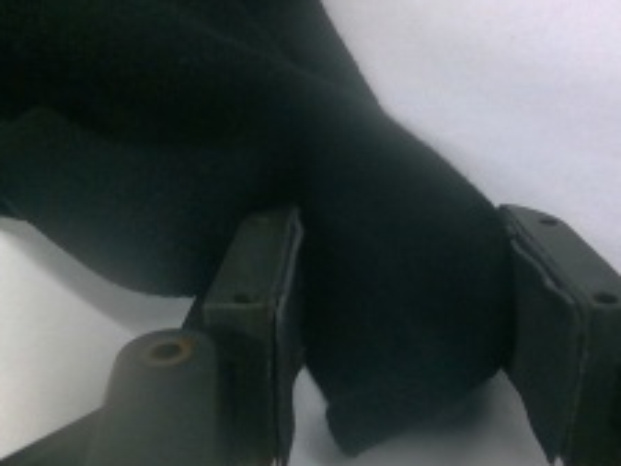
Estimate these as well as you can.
How far are pixel <131, 312> and pixel <42, 315> from each other, in inches?
Answer: ~1.2 inches
Order pixel <131, 312> and pixel <42, 315> by distance to the camera: which is closest?
Answer: pixel <131, 312>
Now find how far pixel <351, 241> is from pixel <178, 42>. (in inches)
Answer: ~1.8 inches
Work out how far pixel <500, 230> is from the camera's viewpoint. (in inches)
Answer: ~3.6 inches
